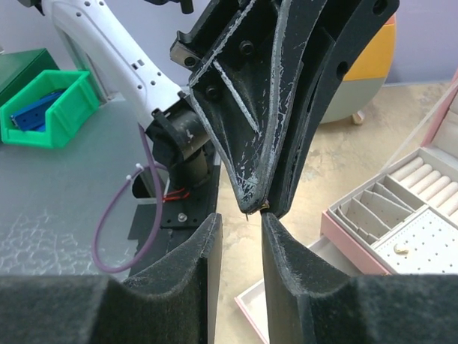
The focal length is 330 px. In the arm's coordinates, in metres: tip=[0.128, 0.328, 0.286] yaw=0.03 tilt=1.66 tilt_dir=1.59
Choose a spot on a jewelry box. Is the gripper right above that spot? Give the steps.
Jewelry box: pixel (451, 214)
Going straight down, the gripper lands at: (240, 218)
Gap right in the image ≈ 0.218 m
Gap up in the image ≈ 0.144 m
Image right, in the arm's axes = (cos(yaw), sin(yaw)) = (cos(0.03), sin(0.03)) = (1.000, 0.030)
Image up, in the arm's axes = (-sin(yaw), cos(yaw)) = (-0.030, 1.000)
Move = gap right × image right + gap up × image up = 0.218 × (1.000, 0.030) + 0.144 × (-0.030, 1.000) = (0.214, 0.151) m
Target = tip + move = (0.128, 0.328) + (0.214, 0.151) = (0.342, 0.479) m
Distance to move = √(0.214² + 0.151²) = 0.262 m
Lined up (within 0.02 m)? 0.262 ≥ 0.02, so no
